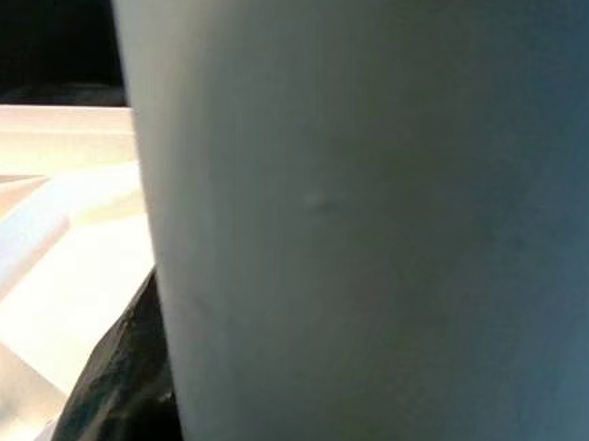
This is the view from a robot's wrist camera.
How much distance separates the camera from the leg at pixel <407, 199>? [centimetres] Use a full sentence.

The leg at pixel <407, 199> is at a depth of 4.9 centimetres.

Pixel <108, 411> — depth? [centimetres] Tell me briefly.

The range from the camera to pixel <108, 411> is 6.2 centimetres.

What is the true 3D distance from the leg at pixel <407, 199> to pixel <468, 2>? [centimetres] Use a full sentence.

The Euclidean distance from the leg at pixel <407, 199> to pixel <468, 2> measures 1.7 centimetres.

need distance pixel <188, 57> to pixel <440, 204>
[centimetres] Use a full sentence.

In the real scene, pixel <188, 57> and pixel <440, 204> are separated by 2.6 centimetres, point to point.

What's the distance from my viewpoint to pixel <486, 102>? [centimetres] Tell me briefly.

By my estimate, pixel <486, 102> is 4.5 centimetres from the camera.

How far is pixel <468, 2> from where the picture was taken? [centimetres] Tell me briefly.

Pixel <468, 2> is at a depth of 4.1 centimetres.

